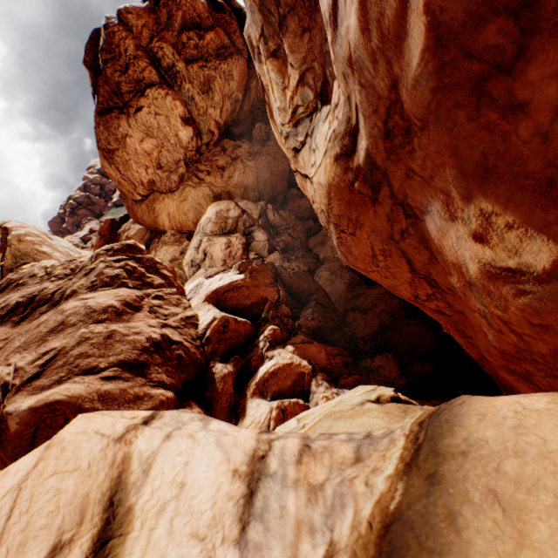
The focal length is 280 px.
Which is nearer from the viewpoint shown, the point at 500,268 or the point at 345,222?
the point at 500,268

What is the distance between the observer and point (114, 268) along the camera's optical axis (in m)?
19.4

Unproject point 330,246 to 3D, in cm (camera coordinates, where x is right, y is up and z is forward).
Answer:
(604, 387, 3306)

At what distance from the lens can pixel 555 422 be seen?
2.19 m

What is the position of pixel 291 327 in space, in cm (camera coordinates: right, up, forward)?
(87, -333, 1917)

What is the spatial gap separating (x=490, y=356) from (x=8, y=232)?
4121 centimetres

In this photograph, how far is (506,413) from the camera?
8.07 feet

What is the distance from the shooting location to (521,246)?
4859 millimetres

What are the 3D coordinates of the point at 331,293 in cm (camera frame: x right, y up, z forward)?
(500, -136, 2644)

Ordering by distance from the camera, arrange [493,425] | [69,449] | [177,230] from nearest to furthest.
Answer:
[493,425]
[69,449]
[177,230]

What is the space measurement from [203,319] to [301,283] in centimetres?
851

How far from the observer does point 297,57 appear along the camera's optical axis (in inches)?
418

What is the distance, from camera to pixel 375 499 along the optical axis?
2301 mm

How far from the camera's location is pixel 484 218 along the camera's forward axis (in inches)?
213

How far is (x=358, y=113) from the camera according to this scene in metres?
7.44

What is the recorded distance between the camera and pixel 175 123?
28.2 meters

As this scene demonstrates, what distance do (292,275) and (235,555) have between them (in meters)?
20.6

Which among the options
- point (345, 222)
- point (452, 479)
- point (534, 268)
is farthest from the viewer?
point (345, 222)

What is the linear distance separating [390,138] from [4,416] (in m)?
18.0

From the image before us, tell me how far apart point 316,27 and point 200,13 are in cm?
2516

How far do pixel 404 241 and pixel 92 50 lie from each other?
39.2 metres

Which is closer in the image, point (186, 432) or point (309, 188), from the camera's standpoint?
point (186, 432)

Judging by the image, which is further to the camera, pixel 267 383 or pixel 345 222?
pixel 267 383
